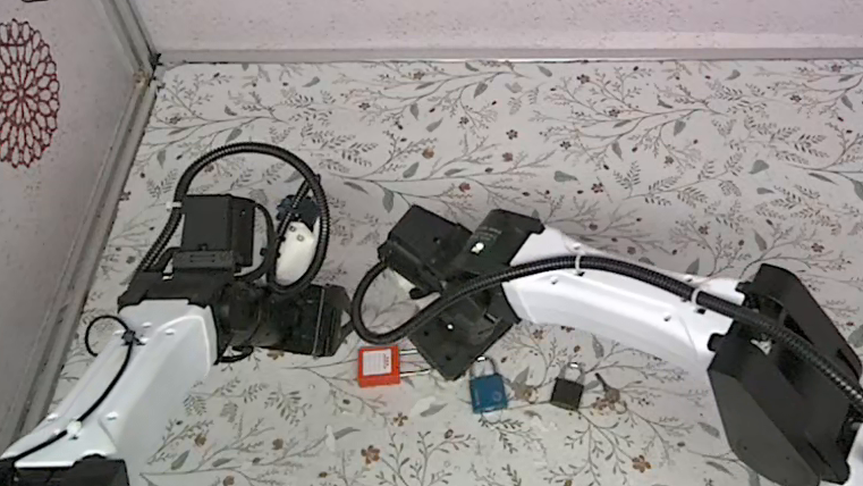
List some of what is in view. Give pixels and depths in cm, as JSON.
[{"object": "black small padlock", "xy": [569, 395], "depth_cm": 91.5}]
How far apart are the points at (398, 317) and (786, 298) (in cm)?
53.4
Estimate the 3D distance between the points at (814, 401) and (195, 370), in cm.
42.8
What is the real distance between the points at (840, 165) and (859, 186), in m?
0.037
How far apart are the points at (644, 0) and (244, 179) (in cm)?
61.2
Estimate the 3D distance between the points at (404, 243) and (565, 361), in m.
0.304
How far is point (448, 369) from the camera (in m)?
0.801
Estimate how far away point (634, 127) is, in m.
1.162
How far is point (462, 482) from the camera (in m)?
0.862
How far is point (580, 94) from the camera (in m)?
1.200
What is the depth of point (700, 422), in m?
0.899
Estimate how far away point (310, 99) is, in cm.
117.9
